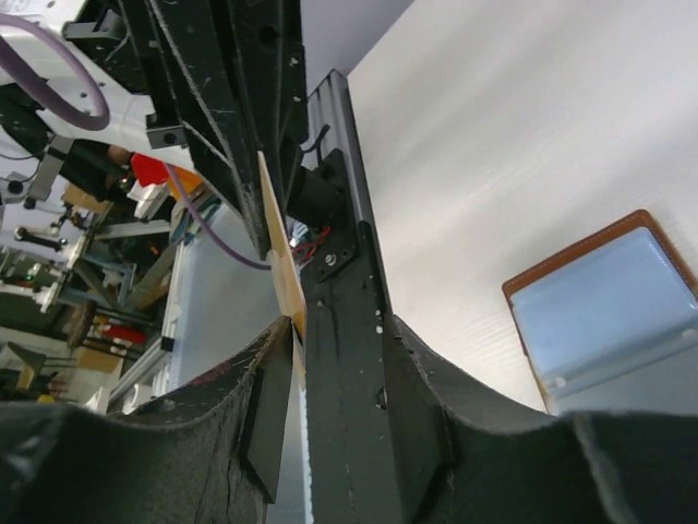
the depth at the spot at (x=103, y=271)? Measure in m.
Roughly 3.531 metres
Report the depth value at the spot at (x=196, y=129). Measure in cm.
Roughly 18.6 centimetres
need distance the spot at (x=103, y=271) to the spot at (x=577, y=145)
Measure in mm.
Roughly 3907 millimetres
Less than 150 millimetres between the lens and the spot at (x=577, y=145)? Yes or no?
No
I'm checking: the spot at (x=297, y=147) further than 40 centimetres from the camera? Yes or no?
No
